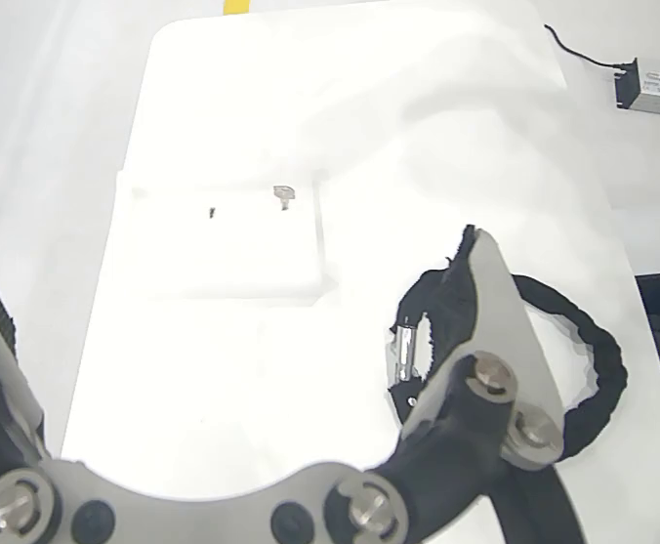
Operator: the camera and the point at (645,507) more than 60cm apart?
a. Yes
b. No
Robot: b
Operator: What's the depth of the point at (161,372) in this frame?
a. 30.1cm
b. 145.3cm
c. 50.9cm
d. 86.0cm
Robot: c
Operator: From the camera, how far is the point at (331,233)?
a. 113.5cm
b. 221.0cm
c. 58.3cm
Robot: c
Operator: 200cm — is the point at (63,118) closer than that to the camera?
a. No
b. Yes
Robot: b
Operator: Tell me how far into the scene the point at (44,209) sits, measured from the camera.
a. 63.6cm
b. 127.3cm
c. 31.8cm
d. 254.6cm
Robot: b
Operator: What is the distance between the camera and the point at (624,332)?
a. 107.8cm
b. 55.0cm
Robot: b
